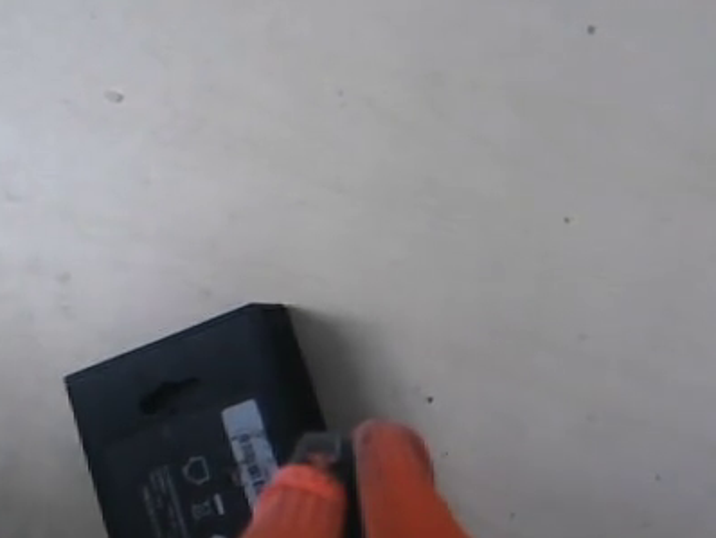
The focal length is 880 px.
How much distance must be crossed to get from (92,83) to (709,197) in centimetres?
16.3

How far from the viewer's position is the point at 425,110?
21.9 cm

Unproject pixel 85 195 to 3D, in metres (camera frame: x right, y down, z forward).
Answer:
(-0.075, -0.020, 0.243)

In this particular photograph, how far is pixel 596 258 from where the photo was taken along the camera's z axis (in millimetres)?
205

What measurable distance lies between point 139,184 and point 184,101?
25 millimetres

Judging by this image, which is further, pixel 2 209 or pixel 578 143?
pixel 2 209

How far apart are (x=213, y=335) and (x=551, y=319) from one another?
79 mm

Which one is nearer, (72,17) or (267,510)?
(267,510)

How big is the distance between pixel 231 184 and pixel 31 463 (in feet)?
0.307

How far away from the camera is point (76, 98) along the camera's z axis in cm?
24.6

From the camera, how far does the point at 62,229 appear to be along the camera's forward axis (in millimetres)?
245

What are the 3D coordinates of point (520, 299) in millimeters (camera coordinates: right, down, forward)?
(39, 7, 210)

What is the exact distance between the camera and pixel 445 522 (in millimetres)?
91

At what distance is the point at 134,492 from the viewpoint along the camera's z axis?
208 mm

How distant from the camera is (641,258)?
0.665 feet

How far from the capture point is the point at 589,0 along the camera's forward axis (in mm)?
210

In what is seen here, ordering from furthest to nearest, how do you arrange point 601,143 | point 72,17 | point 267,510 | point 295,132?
point 72,17, point 295,132, point 601,143, point 267,510

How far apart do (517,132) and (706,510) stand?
95mm

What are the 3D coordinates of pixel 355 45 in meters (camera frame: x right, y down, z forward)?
(-0.001, -0.057, 0.225)

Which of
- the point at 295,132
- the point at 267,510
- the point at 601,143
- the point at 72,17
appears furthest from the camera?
the point at 72,17

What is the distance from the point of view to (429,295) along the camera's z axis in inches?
8.49

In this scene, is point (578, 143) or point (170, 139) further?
point (170, 139)

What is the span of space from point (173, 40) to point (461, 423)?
0.126m
